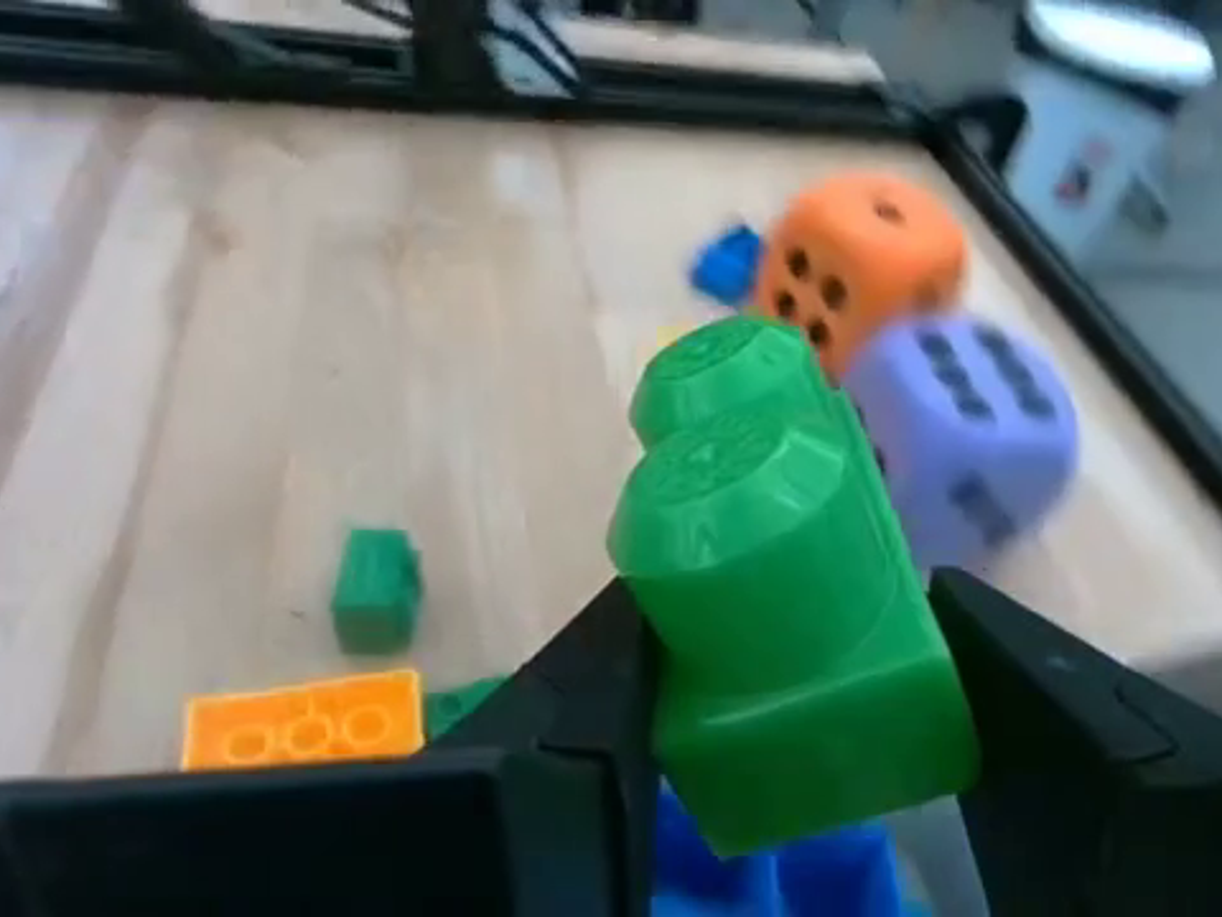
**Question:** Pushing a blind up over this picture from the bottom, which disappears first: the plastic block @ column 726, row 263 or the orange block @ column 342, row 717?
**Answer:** the orange block

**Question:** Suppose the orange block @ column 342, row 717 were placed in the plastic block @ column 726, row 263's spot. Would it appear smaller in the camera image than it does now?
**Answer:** yes

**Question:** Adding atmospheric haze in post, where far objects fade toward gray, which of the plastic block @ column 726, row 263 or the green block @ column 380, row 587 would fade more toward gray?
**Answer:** the plastic block

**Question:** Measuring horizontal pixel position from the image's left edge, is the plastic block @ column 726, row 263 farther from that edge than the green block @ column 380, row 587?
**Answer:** yes

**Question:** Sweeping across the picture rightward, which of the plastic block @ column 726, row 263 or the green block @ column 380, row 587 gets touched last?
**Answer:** the plastic block

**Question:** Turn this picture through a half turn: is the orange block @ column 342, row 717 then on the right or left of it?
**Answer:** right

